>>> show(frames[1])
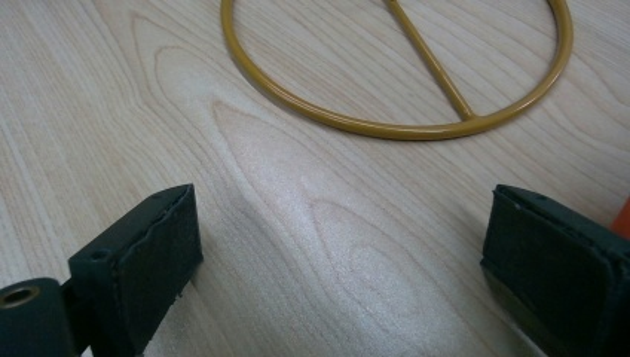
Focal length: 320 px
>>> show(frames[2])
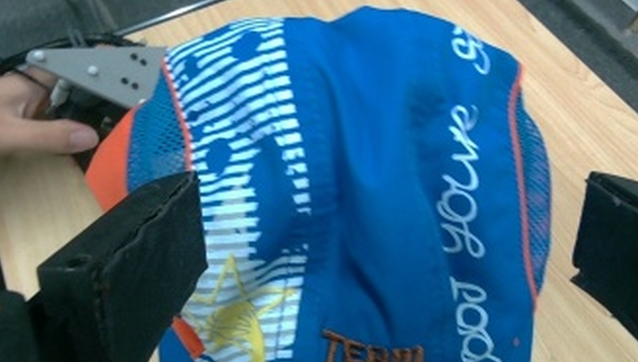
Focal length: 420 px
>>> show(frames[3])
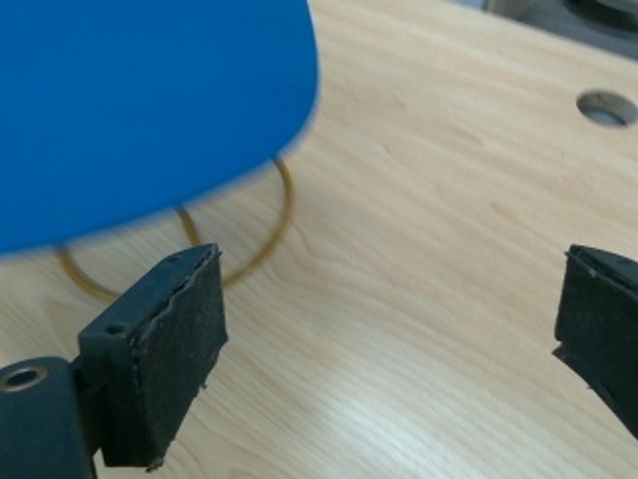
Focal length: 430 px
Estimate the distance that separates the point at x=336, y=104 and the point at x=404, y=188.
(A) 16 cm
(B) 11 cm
(B)

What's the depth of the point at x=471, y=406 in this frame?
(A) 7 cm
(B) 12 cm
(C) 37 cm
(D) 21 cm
(D)

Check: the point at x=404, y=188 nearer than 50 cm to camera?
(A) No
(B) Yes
(B)

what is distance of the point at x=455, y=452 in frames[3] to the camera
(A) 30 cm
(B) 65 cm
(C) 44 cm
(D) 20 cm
(D)

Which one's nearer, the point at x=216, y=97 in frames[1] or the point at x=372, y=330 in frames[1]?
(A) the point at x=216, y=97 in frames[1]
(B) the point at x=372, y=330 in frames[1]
(B)

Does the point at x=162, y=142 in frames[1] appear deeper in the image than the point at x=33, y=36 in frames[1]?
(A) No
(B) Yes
(A)

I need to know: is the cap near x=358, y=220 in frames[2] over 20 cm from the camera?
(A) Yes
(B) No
(B)

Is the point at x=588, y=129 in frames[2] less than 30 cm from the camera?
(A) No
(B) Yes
(A)

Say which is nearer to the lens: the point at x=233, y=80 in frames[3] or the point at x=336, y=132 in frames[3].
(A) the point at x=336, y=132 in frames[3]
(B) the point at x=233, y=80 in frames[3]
(B)

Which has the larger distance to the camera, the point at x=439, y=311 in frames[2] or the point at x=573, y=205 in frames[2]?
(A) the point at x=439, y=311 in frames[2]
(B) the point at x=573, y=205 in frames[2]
(B)

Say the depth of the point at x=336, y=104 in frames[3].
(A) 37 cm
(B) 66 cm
(A)

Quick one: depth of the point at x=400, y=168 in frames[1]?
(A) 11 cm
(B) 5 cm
(A)

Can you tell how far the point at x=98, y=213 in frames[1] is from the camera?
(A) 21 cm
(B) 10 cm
(B)

